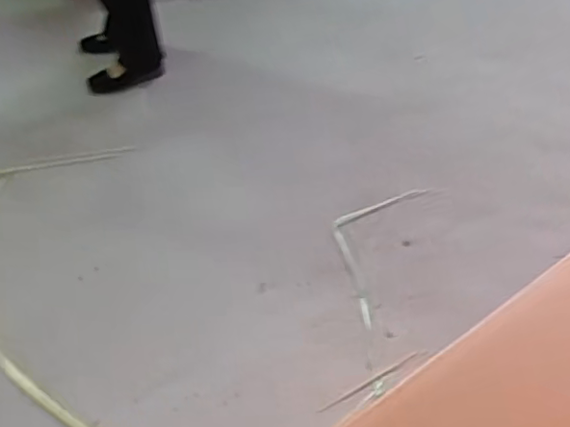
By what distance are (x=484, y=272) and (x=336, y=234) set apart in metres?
0.304

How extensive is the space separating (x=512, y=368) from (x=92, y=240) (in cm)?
94.2

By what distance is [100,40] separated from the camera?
5.613ft

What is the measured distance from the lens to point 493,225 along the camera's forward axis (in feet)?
4.230

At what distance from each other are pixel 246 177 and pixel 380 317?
1.546 ft

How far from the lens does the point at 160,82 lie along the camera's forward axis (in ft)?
5.450

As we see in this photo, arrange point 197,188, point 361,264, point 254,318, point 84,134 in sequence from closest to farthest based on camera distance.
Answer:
point 254,318
point 361,264
point 197,188
point 84,134

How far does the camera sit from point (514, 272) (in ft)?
3.911

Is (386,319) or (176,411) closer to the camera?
(176,411)

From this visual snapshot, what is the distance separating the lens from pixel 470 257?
4.017 feet

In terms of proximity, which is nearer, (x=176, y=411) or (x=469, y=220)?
(x=176, y=411)

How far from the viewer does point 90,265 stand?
3.808 ft

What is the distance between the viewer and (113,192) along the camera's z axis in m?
1.365

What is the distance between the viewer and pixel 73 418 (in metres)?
0.957

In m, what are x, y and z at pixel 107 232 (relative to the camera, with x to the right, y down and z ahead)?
(-0.369, 0.039, 1.258)

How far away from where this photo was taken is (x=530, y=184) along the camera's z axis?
1.404m

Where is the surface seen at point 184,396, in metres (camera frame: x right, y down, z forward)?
(-0.161, 0.294, 0.971)

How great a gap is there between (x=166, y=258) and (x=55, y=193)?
28.9 cm

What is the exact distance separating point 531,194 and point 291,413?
0.774 metres

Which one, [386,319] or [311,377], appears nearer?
[311,377]

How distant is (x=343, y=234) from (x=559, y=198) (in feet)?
1.765

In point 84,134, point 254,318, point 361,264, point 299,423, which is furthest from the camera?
point 84,134

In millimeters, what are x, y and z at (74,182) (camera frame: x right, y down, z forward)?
(-468, -70, 1346)
